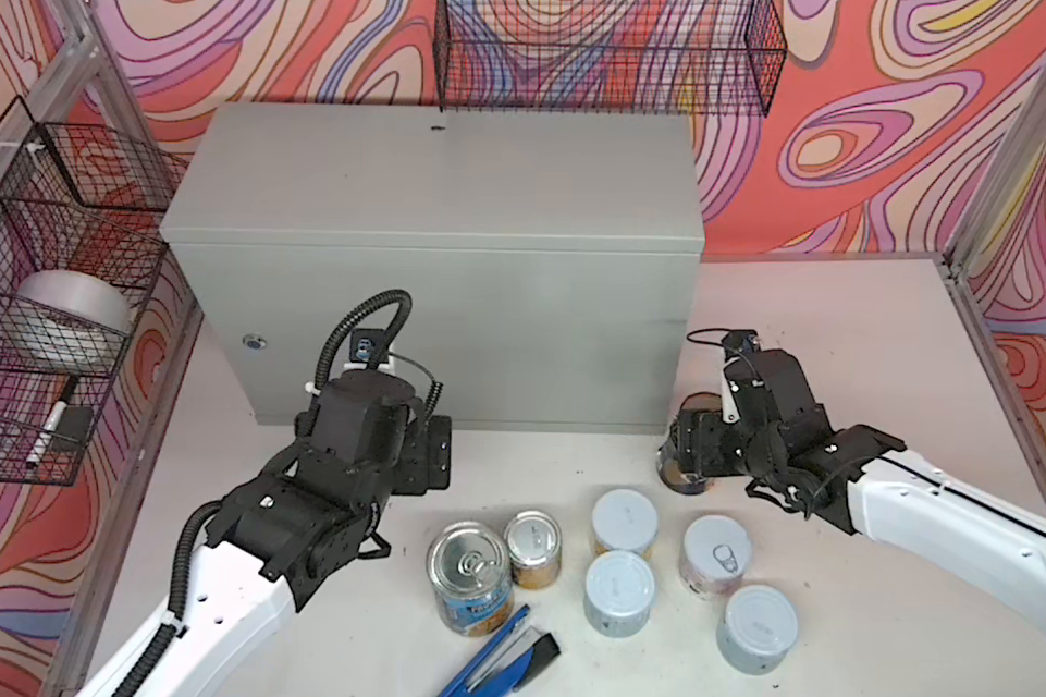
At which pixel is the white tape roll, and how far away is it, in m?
(57, 316), 0.704 m
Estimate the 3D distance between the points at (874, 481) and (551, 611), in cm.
42.4
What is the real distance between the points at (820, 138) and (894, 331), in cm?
29.9
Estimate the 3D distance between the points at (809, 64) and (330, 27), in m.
0.62
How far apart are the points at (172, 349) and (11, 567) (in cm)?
41.2
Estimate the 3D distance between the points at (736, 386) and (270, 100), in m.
0.74
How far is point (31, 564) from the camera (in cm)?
86.4
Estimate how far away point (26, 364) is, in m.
0.76
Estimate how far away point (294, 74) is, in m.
1.04
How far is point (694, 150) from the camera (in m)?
1.15
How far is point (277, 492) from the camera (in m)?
0.54
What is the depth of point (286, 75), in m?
1.04
